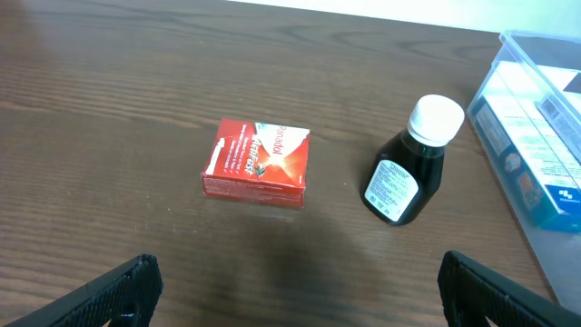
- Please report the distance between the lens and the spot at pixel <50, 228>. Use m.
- 0.227 m
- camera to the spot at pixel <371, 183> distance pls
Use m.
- 0.248 m
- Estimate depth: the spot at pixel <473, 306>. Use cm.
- 7.4 cm
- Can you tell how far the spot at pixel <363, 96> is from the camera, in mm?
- 379 mm
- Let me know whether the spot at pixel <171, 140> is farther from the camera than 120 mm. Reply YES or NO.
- YES
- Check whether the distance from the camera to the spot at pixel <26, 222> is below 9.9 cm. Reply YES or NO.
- NO
